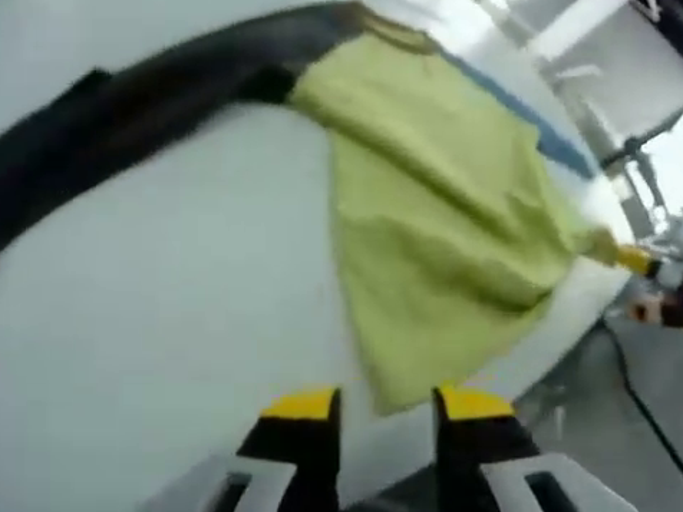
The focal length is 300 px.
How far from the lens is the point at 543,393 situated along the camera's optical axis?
7.07 inches

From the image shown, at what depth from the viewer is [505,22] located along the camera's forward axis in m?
2.242

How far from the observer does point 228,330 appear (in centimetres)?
11.8

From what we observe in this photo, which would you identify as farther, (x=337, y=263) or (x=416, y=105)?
(x=416, y=105)

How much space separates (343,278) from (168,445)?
110 millimetres

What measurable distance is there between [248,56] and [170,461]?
0.753ft

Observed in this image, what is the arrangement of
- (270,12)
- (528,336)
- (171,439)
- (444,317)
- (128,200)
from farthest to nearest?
(270,12), (528,336), (444,317), (128,200), (171,439)

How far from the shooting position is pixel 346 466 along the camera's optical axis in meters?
0.112

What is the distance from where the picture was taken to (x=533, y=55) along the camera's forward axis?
2806 mm

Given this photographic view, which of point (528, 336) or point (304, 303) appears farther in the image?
point (528, 336)

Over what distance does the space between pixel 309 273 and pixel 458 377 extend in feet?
0.319

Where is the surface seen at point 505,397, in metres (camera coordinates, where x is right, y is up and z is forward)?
(0.103, -0.092, 0.160)

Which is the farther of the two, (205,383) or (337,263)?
(337,263)

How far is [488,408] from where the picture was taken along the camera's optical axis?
0.083 metres

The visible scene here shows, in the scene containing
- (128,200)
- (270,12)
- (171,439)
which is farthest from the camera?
(270,12)

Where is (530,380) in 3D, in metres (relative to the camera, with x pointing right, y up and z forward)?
(0.132, -0.090, 0.175)

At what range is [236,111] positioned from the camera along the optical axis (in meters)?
0.160

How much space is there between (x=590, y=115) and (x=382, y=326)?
2.509m

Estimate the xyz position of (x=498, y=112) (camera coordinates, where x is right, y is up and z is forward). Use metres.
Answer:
(0.190, 0.181, 0.314)

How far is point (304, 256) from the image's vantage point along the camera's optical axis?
144mm

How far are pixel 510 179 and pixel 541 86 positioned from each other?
61.4 centimetres

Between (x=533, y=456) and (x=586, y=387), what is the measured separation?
0.244 meters

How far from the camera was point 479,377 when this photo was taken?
15.8cm
